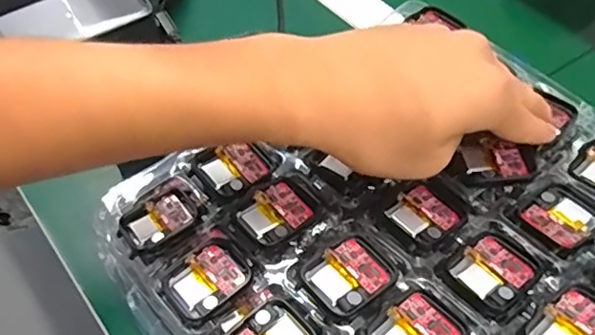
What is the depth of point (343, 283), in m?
0.280
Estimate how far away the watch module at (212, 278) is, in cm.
29.7
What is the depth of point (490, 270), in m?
0.281
